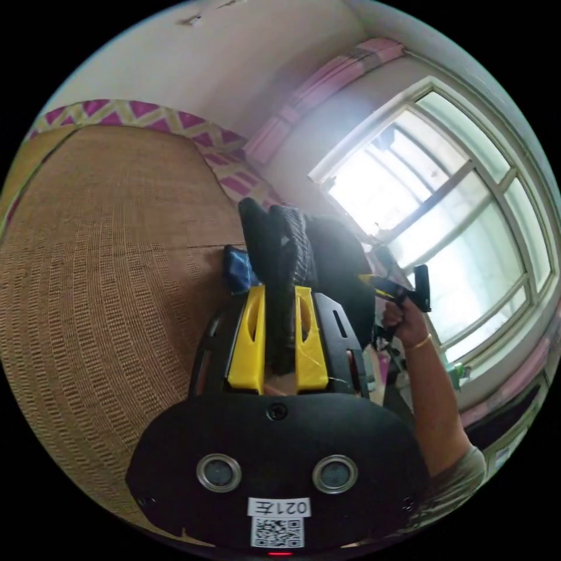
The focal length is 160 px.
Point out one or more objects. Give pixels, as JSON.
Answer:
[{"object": "bright window", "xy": [444, 234]}, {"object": "woven straw mat", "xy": [99, 263]}, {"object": "jeans", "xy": [292, 245]}]

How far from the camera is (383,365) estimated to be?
66.8cm
